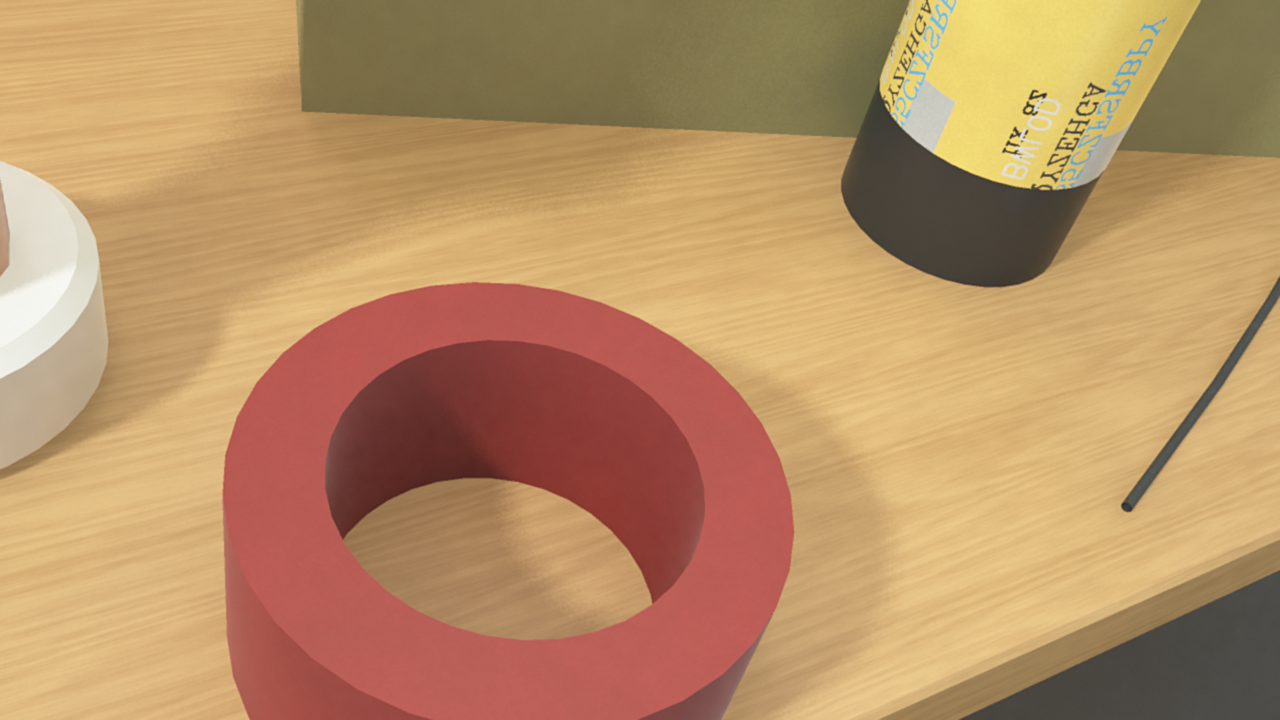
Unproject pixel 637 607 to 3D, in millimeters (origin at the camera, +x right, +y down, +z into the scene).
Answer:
(-1, 57, 301)

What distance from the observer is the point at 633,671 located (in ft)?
0.764

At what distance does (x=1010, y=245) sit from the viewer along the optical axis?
1.319 feet

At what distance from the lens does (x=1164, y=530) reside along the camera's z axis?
35.4 centimetres

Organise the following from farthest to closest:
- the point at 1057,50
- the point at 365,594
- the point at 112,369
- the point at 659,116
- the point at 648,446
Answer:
1. the point at 659,116
2. the point at 1057,50
3. the point at 112,369
4. the point at 648,446
5. the point at 365,594

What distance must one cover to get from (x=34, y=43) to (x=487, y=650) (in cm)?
27.9

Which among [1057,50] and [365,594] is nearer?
[365,594]

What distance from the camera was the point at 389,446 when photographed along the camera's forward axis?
0.292 meters

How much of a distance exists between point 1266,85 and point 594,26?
0.259 m

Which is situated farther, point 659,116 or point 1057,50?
point 659,116

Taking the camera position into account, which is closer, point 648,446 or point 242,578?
point 242,578

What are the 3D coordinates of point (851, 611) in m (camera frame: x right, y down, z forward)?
(0.051, 0.061, 0.313)

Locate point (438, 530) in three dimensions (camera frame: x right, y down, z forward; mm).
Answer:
(-47, 40, 305)

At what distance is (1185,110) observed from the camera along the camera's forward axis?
1.585 ft

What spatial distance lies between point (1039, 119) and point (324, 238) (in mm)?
205

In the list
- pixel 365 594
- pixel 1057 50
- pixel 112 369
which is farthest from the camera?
pixel 1057 50

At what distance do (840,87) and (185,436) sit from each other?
9.74 inches

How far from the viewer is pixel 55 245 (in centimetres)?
29.5

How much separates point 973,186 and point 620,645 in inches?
8.30

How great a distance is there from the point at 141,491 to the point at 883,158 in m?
0.238

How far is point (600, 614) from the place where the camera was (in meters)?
0.297

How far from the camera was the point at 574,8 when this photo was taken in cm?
39.8

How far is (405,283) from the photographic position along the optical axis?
361 millimetres
